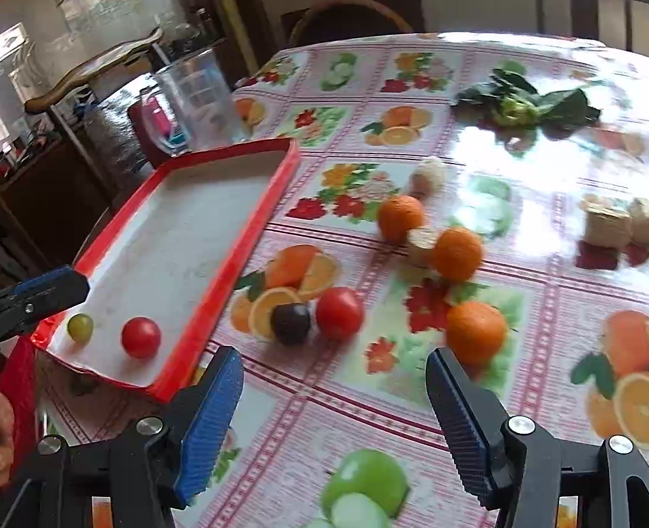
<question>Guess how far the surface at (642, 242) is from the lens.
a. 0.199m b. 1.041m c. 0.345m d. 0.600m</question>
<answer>a.</answer>
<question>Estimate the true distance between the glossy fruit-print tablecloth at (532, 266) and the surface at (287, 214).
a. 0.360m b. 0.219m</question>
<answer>b.</answer>
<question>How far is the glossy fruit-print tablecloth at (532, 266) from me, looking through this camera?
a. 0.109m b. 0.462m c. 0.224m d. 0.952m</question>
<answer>c.</answer>
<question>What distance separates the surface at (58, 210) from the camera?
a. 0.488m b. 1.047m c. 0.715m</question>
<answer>b.</answer>
